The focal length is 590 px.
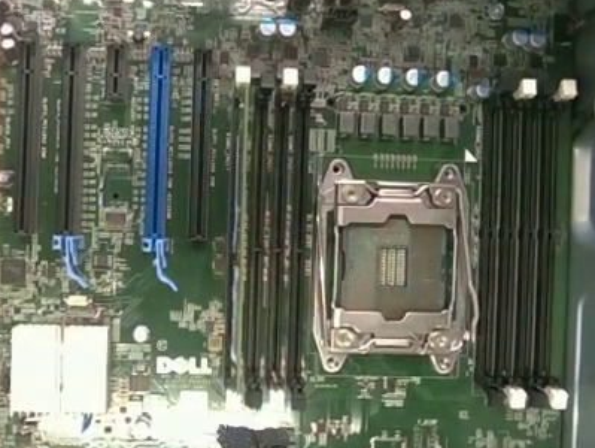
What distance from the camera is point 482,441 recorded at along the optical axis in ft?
1.010

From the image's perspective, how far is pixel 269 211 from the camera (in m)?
0.287

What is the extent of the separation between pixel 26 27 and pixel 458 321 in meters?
0.256

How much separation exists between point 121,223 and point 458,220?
16.6 centimetres

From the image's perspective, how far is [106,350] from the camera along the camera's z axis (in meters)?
0.269

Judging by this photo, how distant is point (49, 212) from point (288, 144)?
0.120 metres

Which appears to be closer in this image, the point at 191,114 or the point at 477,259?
the point at 191,114

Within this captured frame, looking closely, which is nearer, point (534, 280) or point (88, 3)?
point (88, 3)

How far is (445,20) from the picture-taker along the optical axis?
306 mm

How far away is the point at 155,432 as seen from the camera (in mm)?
278

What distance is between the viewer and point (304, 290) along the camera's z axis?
0.290 m

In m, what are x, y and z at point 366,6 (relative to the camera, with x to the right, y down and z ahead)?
(0.033, -0.108, 0.299)

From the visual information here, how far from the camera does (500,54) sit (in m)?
0.309

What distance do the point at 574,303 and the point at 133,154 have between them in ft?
0.762

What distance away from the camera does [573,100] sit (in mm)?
318

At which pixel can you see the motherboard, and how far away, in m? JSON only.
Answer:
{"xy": [121, 294], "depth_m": 0.276}

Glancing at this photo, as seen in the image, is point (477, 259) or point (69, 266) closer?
point (69, 266)

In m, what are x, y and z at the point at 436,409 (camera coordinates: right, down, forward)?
(0.069, 0.093, 0.303)
